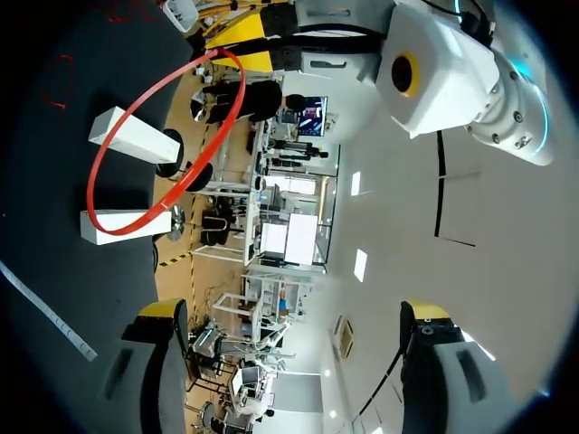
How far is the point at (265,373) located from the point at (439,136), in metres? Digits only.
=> 6.12
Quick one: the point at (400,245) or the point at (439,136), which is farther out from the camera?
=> point at (400,245)
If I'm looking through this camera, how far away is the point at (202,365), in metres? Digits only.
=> 1.79
